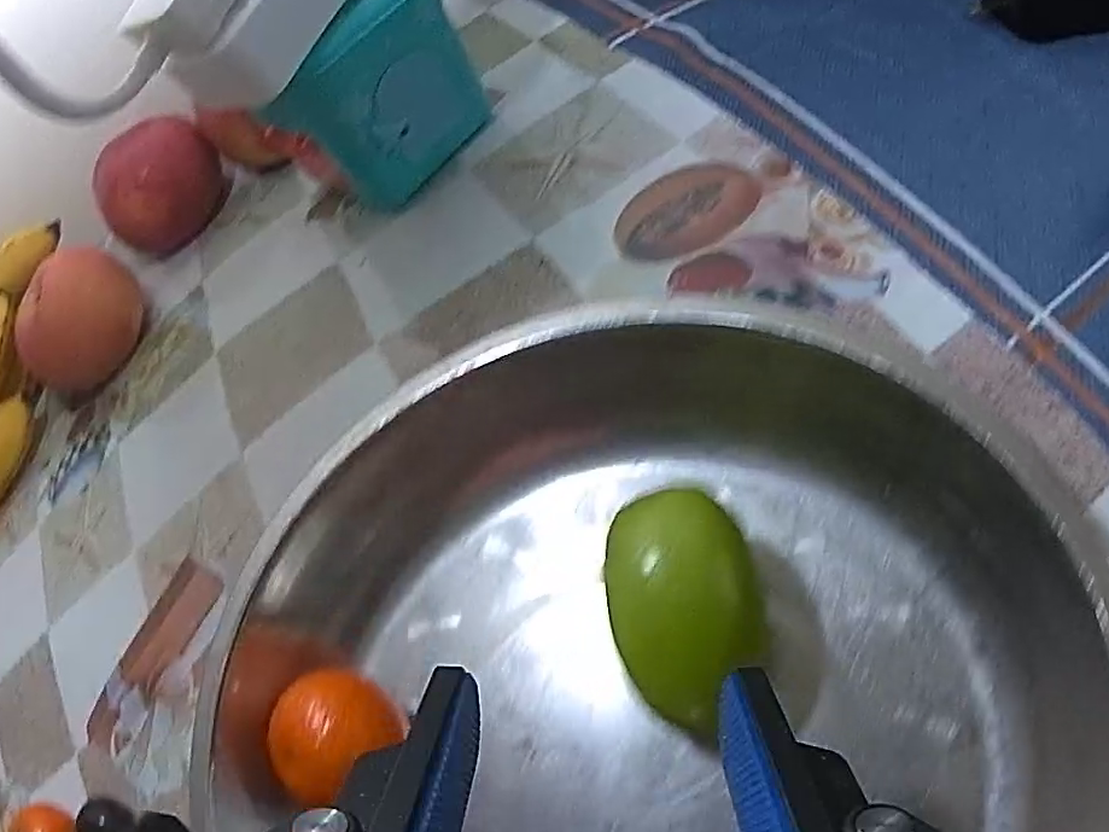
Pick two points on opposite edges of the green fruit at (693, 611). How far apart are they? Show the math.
Physical span ≈ 3.3 cm
Opposite edges: (612, 632), (760, 595)
Span in pixels = sqrt((760 - 612)^2 + (632 - 595)^2) = 153 px
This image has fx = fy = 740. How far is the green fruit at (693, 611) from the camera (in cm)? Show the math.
Distance = focal length * physical span / span in pixels = 740 * 3.3 / 153 = 16.0 cm
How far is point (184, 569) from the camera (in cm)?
24.1
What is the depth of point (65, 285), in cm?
26.7
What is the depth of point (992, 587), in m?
0.149
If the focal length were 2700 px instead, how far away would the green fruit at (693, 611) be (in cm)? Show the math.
Distance = focal length * physical span / span in pixels = 2700 * 3.3 / 153 = 58.2 cm
